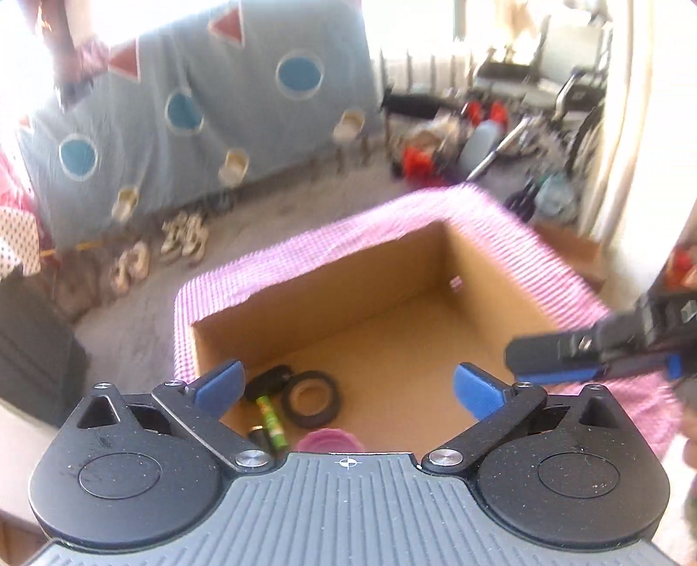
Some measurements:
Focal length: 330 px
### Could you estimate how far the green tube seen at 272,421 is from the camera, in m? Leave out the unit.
0.306

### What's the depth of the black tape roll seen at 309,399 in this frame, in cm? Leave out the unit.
32.7

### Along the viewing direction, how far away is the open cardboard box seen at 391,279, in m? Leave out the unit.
0.368

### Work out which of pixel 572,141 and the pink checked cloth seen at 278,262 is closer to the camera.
pink checked cloth seen at 278,262

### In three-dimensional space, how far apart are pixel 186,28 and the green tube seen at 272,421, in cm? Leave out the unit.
137.3

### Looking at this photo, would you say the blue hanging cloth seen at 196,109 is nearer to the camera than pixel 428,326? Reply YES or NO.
NO

